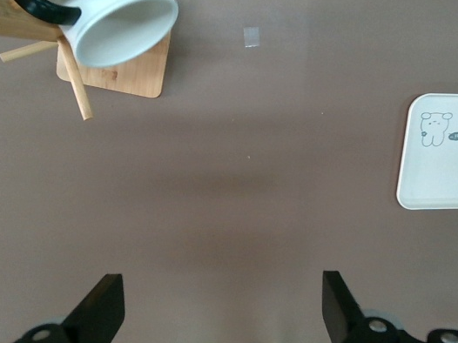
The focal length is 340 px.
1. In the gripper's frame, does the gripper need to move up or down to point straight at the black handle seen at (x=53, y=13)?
up
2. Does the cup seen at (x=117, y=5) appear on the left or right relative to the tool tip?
left
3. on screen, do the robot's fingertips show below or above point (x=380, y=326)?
above
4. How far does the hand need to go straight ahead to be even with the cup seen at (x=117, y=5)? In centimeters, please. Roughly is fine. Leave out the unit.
9
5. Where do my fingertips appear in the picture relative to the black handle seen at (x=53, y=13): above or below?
below
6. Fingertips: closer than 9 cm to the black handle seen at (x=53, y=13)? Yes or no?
no
